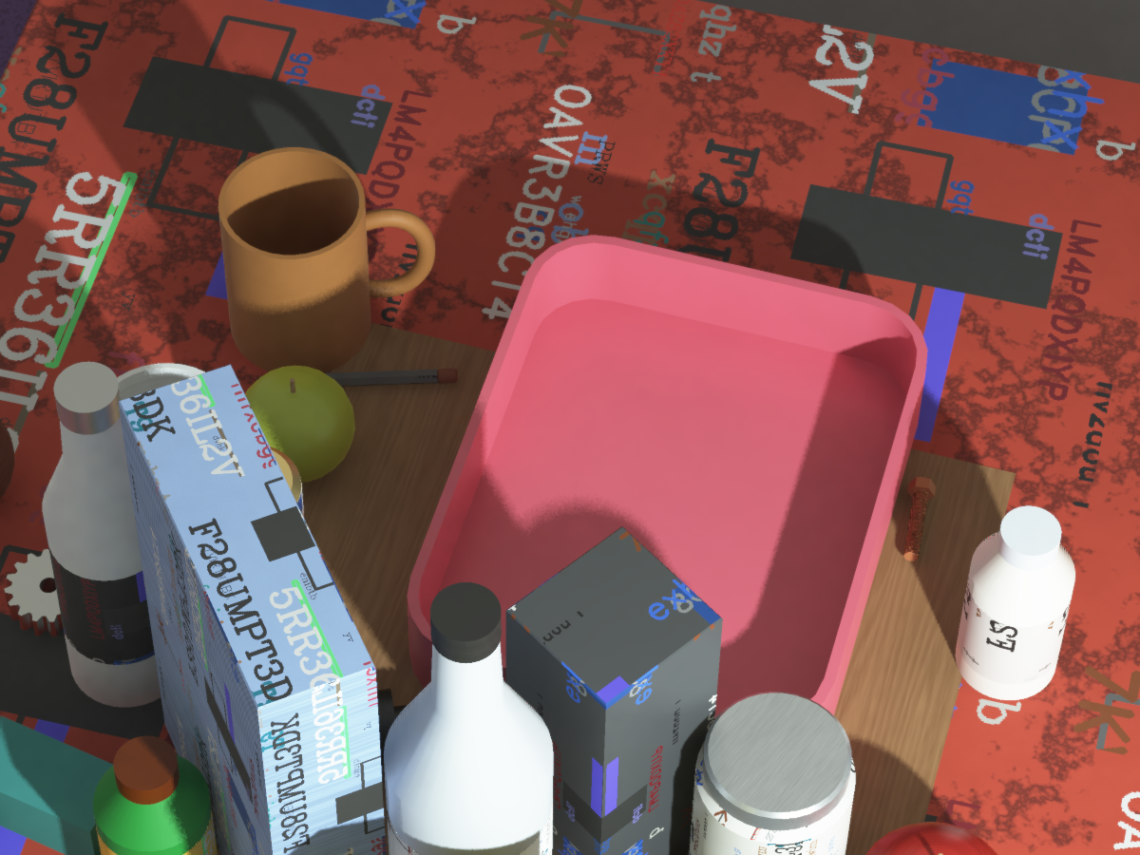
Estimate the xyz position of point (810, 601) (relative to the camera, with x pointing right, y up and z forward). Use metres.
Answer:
(0.126, -0.091, 1.904)

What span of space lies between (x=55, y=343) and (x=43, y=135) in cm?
15.2

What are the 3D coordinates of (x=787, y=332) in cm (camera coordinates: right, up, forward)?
(11.9, 5.2, 200.0)

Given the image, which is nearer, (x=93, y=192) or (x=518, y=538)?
(x=518, y=538)

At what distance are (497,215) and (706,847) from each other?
0.469 m

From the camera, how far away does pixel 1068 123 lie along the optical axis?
210.8 centimetres

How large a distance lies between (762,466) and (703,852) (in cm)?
28.2

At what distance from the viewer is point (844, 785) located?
1697mm

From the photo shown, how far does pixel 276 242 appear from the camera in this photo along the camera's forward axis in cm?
201.2

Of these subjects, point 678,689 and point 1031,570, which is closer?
point 678,689

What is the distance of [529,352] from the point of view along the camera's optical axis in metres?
1.999

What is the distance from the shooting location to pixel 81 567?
1766mm

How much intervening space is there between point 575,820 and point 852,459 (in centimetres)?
31.6

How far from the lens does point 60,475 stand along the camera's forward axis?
1742mm

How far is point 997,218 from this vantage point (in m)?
2.066

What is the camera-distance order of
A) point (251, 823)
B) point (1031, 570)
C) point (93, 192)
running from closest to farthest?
1. point (251, 823)
2. point (1031, 570)
3. point (93, 192)

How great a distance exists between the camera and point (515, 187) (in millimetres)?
2075

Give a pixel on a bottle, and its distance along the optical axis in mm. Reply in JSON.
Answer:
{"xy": [468, 746], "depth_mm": 1588}
